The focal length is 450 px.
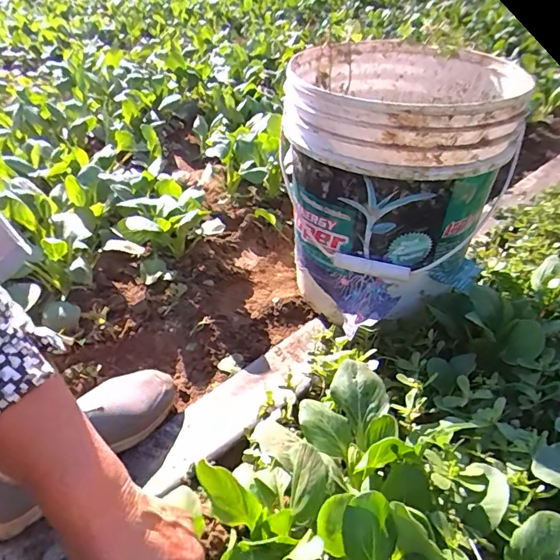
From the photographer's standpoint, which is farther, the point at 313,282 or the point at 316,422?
the point at 313,282

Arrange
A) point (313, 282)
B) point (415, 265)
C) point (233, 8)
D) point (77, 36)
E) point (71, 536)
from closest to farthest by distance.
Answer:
point (71, 536), point (415, 265), point (313, 282), point (77, 36), point (233, 8)

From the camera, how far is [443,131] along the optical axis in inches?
19.18

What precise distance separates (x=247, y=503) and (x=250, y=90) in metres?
1.210

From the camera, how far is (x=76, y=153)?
95.7cm

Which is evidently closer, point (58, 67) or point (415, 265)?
point (415, 265)

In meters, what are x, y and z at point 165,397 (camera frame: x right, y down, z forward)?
(-0.153, 0.157, 0.609)

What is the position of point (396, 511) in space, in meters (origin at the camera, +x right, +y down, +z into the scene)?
(0.095, 0.190, 0.371)

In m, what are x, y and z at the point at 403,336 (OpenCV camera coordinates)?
(0.174, 0.079, 0.636)

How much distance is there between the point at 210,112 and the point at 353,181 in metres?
0.959

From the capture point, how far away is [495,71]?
62.8 centimetres

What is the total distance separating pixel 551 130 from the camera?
1.149 meters

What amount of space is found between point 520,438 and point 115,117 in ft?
3.824

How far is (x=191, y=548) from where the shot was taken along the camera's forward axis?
12.65 inches

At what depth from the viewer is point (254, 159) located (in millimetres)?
992

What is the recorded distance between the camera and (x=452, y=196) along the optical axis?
1.788 feet

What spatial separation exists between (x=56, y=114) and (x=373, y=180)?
94.3 cm

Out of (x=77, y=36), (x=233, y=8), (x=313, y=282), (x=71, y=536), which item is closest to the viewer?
(x=71, y=536)

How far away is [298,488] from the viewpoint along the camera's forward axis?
41.8 cm

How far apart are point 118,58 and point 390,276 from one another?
137.5 centimetres

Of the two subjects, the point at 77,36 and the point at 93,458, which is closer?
the point at 93,458

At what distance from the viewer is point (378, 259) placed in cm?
61.0

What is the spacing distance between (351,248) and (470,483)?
0.326 metres
